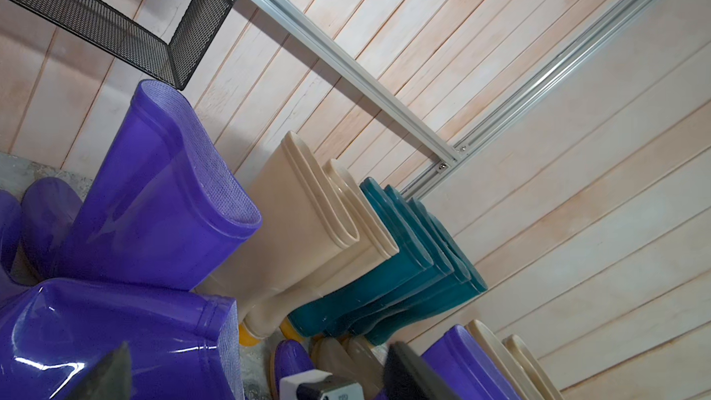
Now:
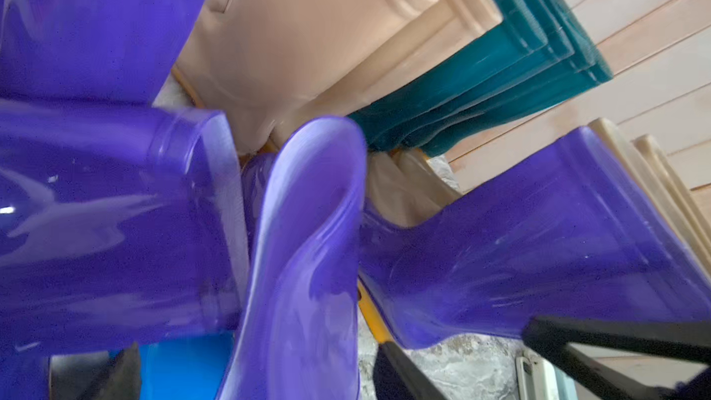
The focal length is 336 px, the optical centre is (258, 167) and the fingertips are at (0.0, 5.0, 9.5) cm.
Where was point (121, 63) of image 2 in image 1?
[188, 270]
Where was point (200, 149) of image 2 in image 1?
[225, 325]
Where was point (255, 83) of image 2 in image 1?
[240, 275]
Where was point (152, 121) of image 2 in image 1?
[199, 305]
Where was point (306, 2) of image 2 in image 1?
[280, 228]
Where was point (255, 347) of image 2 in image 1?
out of view
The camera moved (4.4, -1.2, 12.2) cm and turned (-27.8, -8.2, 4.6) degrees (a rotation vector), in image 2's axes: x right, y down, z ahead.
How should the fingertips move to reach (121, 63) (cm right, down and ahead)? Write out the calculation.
In image 1: (188, 270)
Lens distortion: small
Without the rotation = (188, 270) rotated by (27.8, 8.2, -4.6) degrees = (241, 106)
Disparity in x = 241 - 121 = 120 px
Pixels from centre = 241 - 258 = -17 px
Depth = (focal length * move right - pixels from centre * move ahead) / disparity = (336 * 4.4 - (-17) * 12.2) / 120 = (1478.4 - (-207.4)) / 120 = 1685.8 / 120 = 14.0 cm
Right of the camera ~ -5.8 cm
Down from the camera ~ -4.1 cm
From the fingertips = (right, down, depth) - fingertips = (-5.8, -4.1, 14.0) - (0.0, 5.0, 9.5) = (-5.8, -9.1, 4.5) cm
Between the fingers? no
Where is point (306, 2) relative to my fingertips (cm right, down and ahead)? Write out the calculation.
In image 1: (280, 228)
Lens distortion: small, but non-square pixels can throw off triangulation
Estimated depth ~ 25.7 cm
Right of the camera ~ 3.7 cm
Down from the camera ~ -11.8 cm
From the fingertips = (right, down, depth) - fingertips = (3.7, -11.8, 25.7) - (0.0, 5.0, 9.5) = (3.7, -16.8, 16.2) cm
Between the fingers? no
